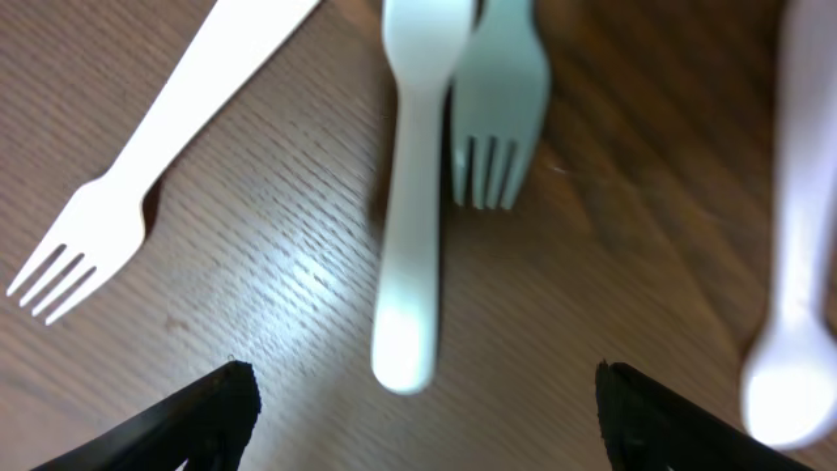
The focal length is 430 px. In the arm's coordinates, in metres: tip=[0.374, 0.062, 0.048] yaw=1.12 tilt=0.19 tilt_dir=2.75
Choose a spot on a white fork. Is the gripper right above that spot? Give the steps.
White fork: pixel (97, 228)
Going straight down, the gripper lands at: (421, 292)
Offset right in the image: about -0.112 m
Offset up in the image: about 0.021 m
Image right, in the arm's axes = (cos(yaw), sin(yaw)) = (cos(1.12), sin(1.12)) = (0.436, 0.900)
Image up, in the arm's axes = (-sin(yaw), cos(yaw)) = (-0.900, 0.436)
Move = offset right * image right + offset up * image up = -0.112 * (0.436, 0.900) + 0.021 * (-0.900, 0.436) = (-0.068, -0.092) m
Goal = tip + move = (0.374, 0.062) + (-0.068, -0.092) = (0.306, -0.030) m
Length of the move = sqrt((-0.068)^2 + (-0.092)^2) = 0.114 m
Lined up (within 0.02 m)? 0.114 >= 0.02, so no
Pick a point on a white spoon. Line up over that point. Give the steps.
White spoon: pixel (789, 380)
Going straight down, the gripper lands at: (421, 292)
Offset right in the image: about 0.132 m
Offset up in the image: about -0.029 m
Image right, in the arm's axes = (cos(yaw), sin(yaw)) = (cos(1.12), sin(1.12)) = (0.436, 0.900)
Image up, in the arm's axes = (-sin(yaw), cos(yaw)) = (-0.900, 0.436)
Move = offset right * image right + offset up * image up = 0.132 * (0.436, 0.900) + (-0.029) * (-0.900, 0.436) = (0.084, 0.106) m
Goal = tip + move = (0.374, 0.062) + (0.084, 0.106) = (0.458, 0.168) m
Length of the move = sqrt(0.084^2 + 0.106^2) = 0.135 m
Lined up before the move (within 0.02 m)? 0.135 >= 0.02, so no
